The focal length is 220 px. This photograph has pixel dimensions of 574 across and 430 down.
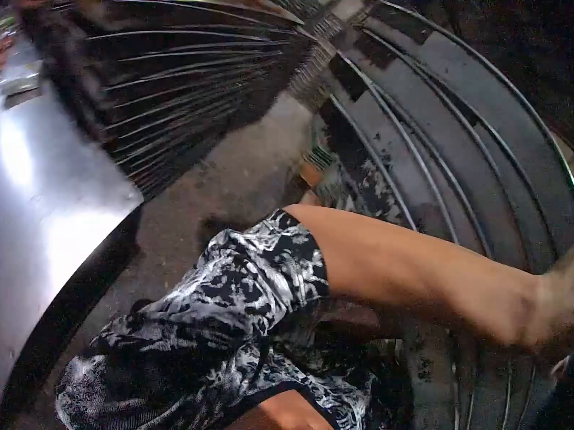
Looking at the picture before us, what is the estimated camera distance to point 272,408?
0.137m

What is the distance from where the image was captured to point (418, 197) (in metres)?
0.200

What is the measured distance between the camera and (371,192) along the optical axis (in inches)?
10.20

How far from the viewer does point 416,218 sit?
0.655 feet

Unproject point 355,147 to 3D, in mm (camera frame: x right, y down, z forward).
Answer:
(96, -92, 283)

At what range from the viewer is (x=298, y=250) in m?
0.147

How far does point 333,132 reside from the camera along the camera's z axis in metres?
0.327

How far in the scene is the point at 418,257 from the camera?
0.112 m

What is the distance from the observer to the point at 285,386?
0.168 metres

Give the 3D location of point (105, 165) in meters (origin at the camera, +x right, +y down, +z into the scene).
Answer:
(-0.521, -0.151, 0.471)

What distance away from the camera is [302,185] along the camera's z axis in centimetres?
231.4
